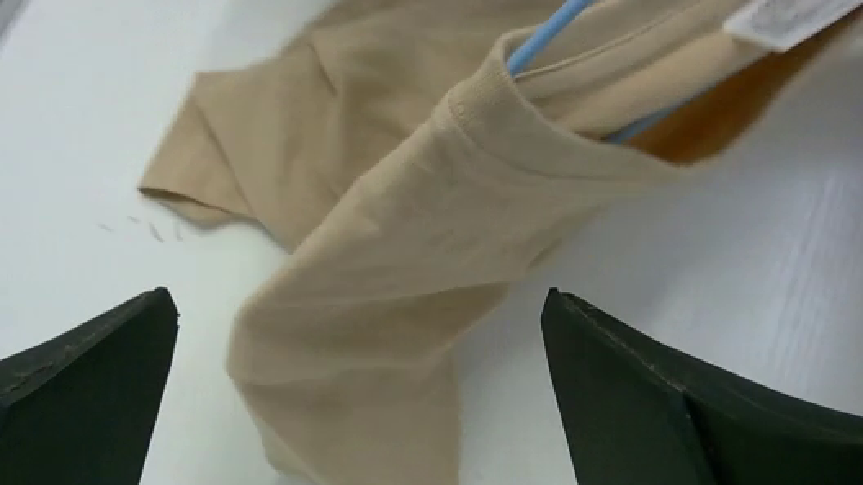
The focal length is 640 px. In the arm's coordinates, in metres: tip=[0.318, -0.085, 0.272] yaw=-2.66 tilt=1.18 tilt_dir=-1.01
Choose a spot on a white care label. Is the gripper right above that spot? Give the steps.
White care label: at (809, 0)
Going straight down, the gripper lands at: (460, 381)
Gap right in the image ≈ 0.130 m
Gap up in the image ≈ 0.095 m
Image right, in the arm's axes = (cos(yaw), sin(yaw)) = (cos(-2.66), sin(-2.66)) = (-0.886, -0.463)
Image up, in the arm's axes = (-sin(yaw), cos(yaw)) = (0.463, -0.886)
Move = gap right × image right + gap up × image up = 0.130 × (-0.886, -0.463) + 0.095 × (0.463, -0.886) = (-0.071, -0.144) m
Target = tip + move = (0.318, -0.085) + (-0.071, -0.144) = (0.247, -0.229) m
Distance to move = √((-0.071)² + (-0.144)²) = 0.161 m
Lined up (within 0.02 m)? 0.161 ≥ 0.02, so no
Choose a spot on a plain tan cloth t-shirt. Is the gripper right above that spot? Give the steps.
Plain tan cloth t-shirt: at (414, 229)
Going straight down, the gripper lands at: (460, 381)
Gap right in the image ≈ 0.001 m
Gap up in the image ≈ 0.043 m
Image right, in the arm's axes = (cos(yaw), sin(yaw)) = (cos(-2.66), sin(-2.66)) = (-0.886, -0.463)
Image up, in the arm's axes = (-sin(yaw), cos(yaw)) = (0.463, -0.886)
Move = gap right × image right + gap up × image up = 0.001 × (-0.886, -0.463) + 0.043 × (0.463, -0.886) = (0.019, -0.039) m
Target = tip + move = (0.318, -0.085) + (0.019, -0.039) = (0.337, -0.124) m
Distance to move = √(0.019² + (-0.039)²) = 0.043 m
Lined up (within 0.02 m)? 0.043 ≥ 0.02, so no
